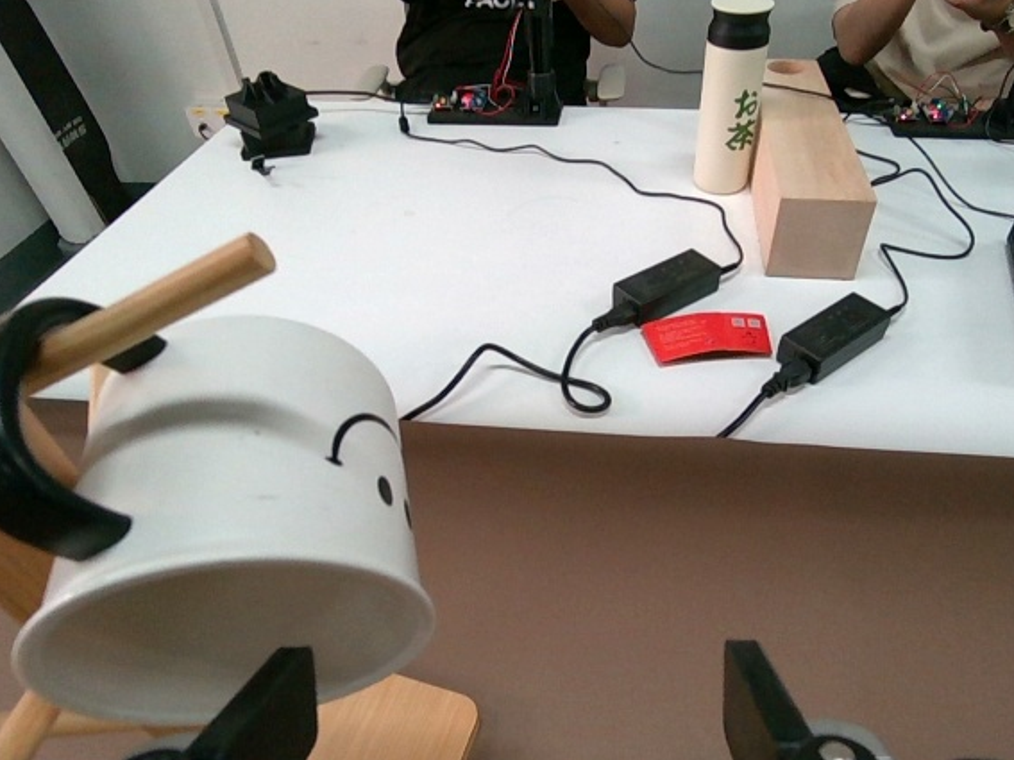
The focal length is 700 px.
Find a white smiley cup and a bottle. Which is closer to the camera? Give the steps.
White smiley cup: at (249, 456), depth: about 16.6 cm
Bottle: at (737, 31), depth: about 74.6 cm
Compare the depths: 16.6 < 74.6
Answer: white smiley cup
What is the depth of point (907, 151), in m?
0.95
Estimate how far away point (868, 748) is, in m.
0.11
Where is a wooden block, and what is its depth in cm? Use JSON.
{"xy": [814, 197], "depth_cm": 67.6}
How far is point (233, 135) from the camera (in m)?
1.02
